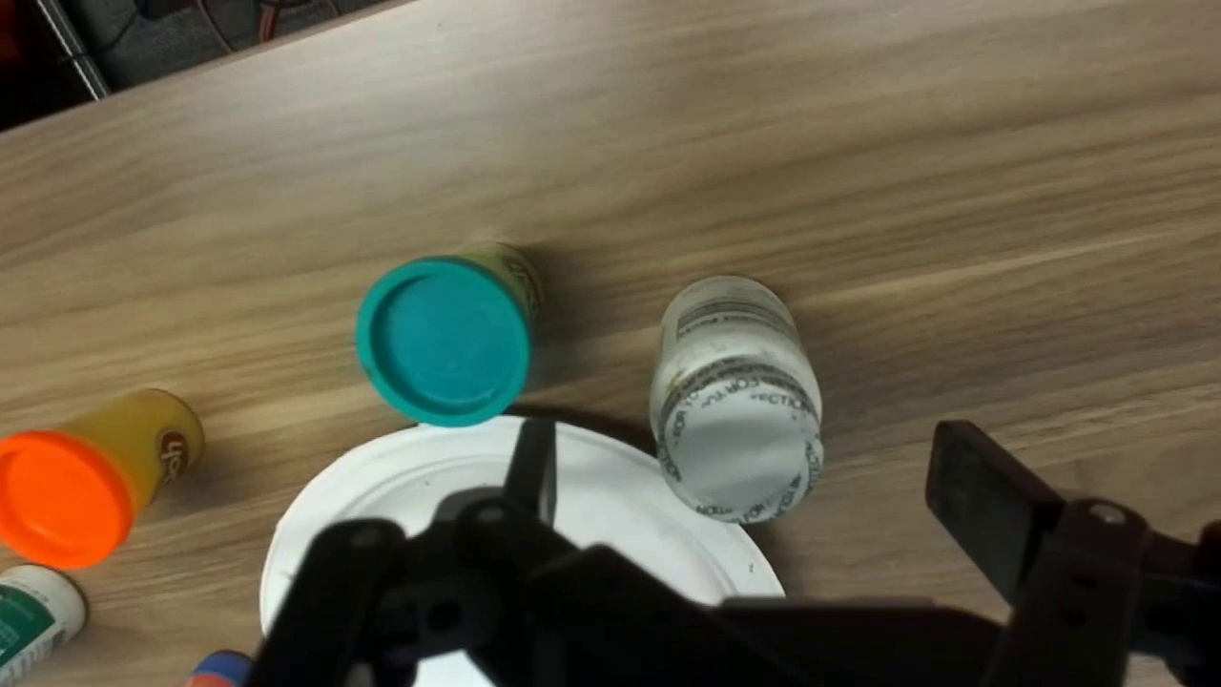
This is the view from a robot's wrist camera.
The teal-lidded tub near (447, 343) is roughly 0.051 m across.
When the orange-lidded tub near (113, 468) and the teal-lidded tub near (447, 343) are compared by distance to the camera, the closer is the teal-lidded tub.
